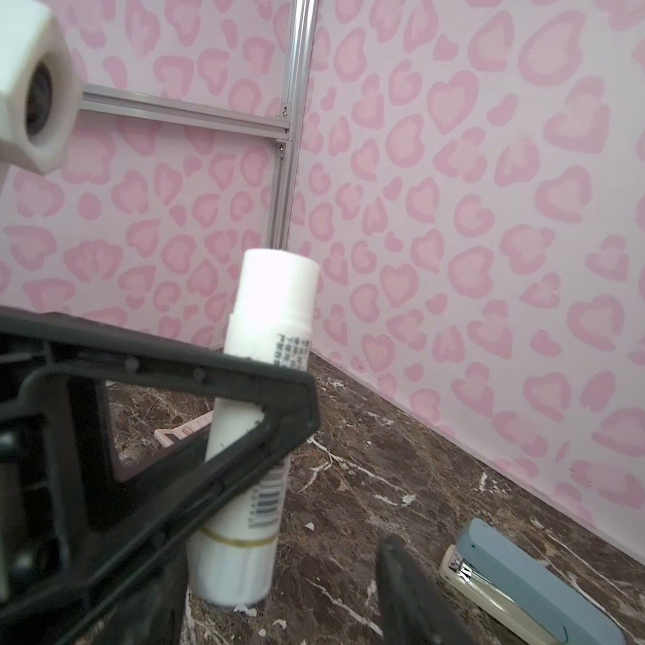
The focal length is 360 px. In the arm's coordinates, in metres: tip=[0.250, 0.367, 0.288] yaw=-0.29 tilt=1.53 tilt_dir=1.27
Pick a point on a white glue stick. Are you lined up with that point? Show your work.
White glue stick: pixel (270, 321)
Going straight down, the gripper lands at: (273, 546)
Offset right in the picture ≈ -0.006 m
Offset up in the picture ≈ 0.028 m
Picture right, in the arm's axes = (cos(yaw), sin(yaw)) = (cos(-0.29), sin(-0.29)) = (0.958, -0.286)
Picture up, in the arm's axes = (-sin(yaw), cos(yaw)) = (0.286, 0.958)
Move = offset right × picture right + offset up × picture up = -0.006 × (0.958, -0.286) + 0.028 × (0.286, 0.958) = (0.002, 0.029) m
New position = tip + move = (0.250, 0.367) + (0.002, 0.029) = (0.252, 0.396) m
Distance to move = √(0.002² + 0.029²) = 0.029 m
Lined up (within 0.02 m)? 0.029 ≥ 0.02, so no
